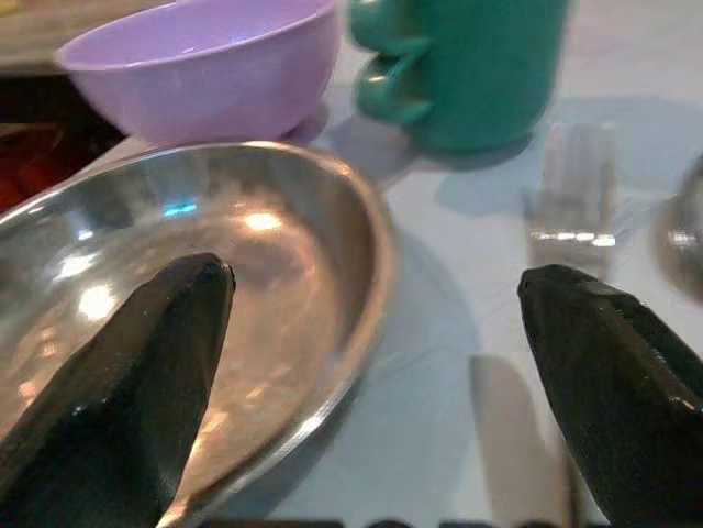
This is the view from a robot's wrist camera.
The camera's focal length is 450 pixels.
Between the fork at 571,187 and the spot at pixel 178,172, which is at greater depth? spot at pixel 178,172
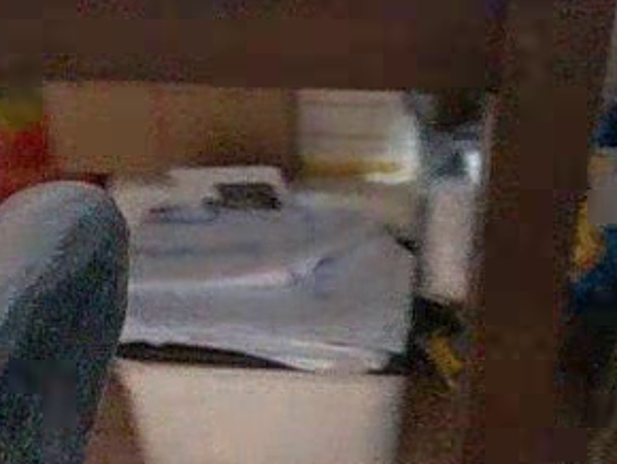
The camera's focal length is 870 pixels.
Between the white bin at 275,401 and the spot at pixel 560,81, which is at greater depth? white bin at 275,401
